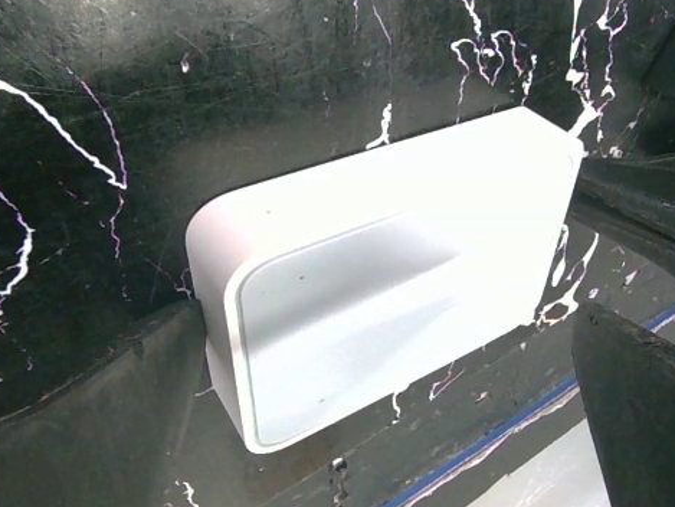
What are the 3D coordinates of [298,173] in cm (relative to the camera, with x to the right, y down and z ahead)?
(-0.9, -1.8, 14.5)

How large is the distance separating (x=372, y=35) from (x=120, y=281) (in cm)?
7.6

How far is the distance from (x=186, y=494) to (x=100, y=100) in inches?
5.14

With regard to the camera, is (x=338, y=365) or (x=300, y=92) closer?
(x=300, y=92)

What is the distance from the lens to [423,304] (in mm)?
162

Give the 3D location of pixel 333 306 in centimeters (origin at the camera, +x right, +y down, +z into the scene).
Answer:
(-0.1, 1.2, 14.3)

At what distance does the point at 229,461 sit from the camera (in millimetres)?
199

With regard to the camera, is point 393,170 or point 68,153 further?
point 393,170

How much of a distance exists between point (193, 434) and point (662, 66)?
188 millimetres

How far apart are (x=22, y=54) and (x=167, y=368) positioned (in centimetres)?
6.4

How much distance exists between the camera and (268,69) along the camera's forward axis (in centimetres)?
12.7

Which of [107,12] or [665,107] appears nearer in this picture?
[107,12]

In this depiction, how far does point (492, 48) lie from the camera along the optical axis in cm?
15.6

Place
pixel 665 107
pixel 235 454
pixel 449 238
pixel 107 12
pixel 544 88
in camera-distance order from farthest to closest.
pixel 665 107 → pixel 235 454 → pixel 544 88 → pixel 449 238 → pixel 107 12

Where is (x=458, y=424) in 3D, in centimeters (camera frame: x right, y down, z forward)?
(5.6, 7.8, 28.2)

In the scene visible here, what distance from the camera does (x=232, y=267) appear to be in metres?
0.124

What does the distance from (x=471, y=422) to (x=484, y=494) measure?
3.39 inches

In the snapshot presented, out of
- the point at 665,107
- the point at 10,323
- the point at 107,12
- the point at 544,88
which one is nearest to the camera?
the point at 107,12

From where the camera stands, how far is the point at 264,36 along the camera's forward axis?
12.3 cm

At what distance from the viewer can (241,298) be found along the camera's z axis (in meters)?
0.127

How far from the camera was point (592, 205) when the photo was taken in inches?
7.60

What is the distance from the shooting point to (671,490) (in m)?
0.093
